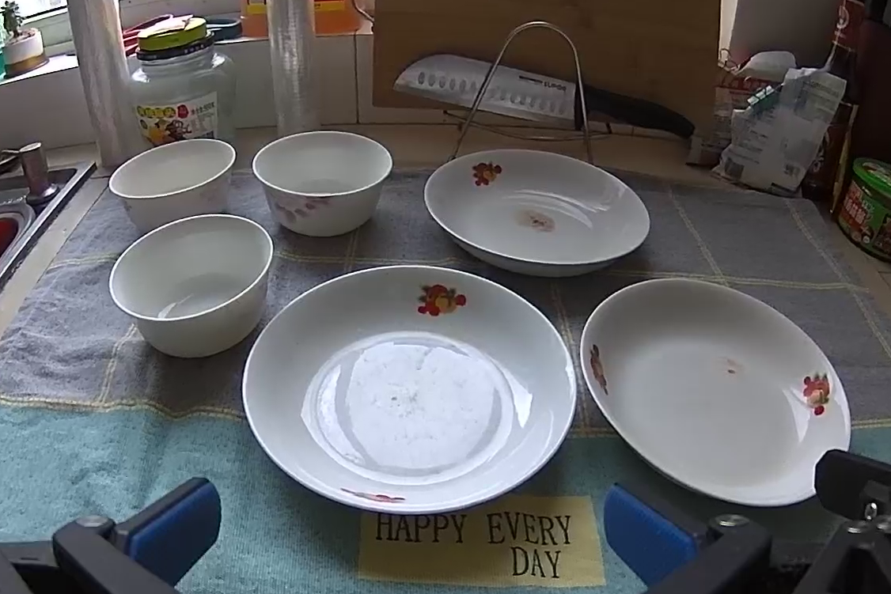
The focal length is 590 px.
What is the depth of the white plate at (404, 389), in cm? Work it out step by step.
True size ≈ 17.8 cm
Edge pixels: (243, 389), (575, 389)
Apparent size = 575 - 243 = 332 px
Depth = focal length × true size / apparent size = 590 × 17.8 / 332 = 31.6 cm
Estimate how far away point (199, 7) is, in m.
0.633
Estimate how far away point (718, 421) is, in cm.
32.2
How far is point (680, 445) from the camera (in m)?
0.311
